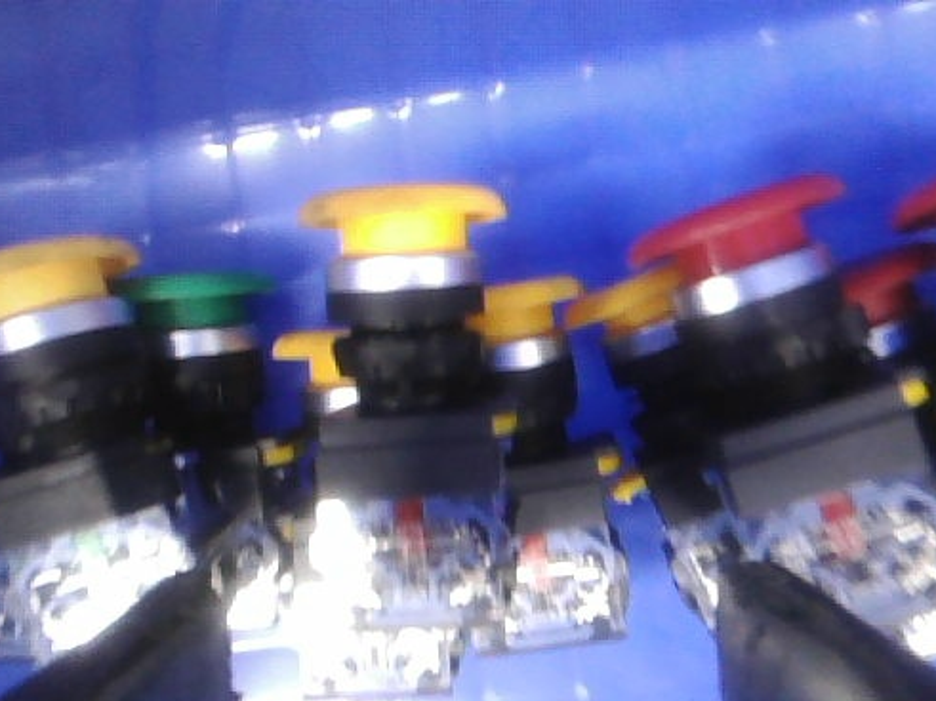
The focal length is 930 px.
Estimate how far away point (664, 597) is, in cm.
22.1
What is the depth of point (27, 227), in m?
0.233
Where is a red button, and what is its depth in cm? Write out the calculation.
Pixel: (755, 227)
Edge pixels: (729, 201), (751, 264)
Apparent size = sqrt((751 - 729)^2 + (264 - 201)^2) = 67 px
Actual size ≈ 1.2 cm
Distance from the camera = focal length * actual size / apparent size = 930 * 1.2 / 67 = 16.7 cm
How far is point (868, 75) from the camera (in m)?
0.207
